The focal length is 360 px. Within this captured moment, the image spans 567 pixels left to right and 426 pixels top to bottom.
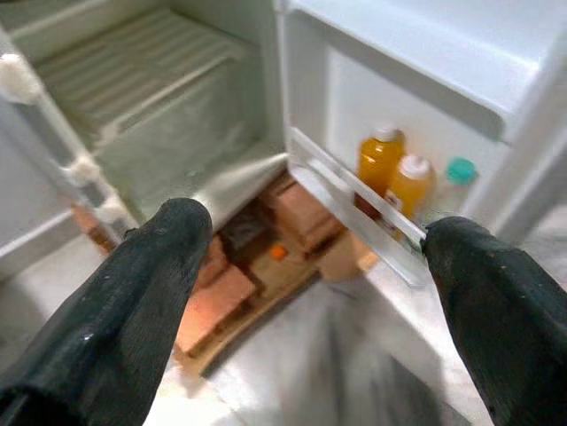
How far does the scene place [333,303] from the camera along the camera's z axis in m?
0.852

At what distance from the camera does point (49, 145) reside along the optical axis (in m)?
0.348

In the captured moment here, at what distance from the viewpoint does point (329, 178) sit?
0.633m

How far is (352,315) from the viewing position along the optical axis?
2.741 feet

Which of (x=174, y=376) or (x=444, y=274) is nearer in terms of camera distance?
(x=444, y=274)

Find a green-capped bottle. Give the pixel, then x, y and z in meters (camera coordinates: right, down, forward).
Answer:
(458, 170), at (0.197, -0.044, 0.402)

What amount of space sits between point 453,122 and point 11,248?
1001mm

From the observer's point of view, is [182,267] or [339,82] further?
[339,82]

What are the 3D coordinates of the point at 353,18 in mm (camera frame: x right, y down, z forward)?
(76, -208, 386)

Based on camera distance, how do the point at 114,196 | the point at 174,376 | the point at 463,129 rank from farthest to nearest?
the point at 174,376, the point at 114,196, the point at 463,129

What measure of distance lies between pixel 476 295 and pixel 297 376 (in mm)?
769

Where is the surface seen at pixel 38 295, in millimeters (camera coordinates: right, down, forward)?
(-628, 219, 908)

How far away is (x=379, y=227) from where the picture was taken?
0.560 m

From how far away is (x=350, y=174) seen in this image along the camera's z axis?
0.546m

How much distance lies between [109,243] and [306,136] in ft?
1.730

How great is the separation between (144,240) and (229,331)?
2.424 ft

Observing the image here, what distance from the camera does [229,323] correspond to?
0.799 m

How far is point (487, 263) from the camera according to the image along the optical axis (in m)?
0.074
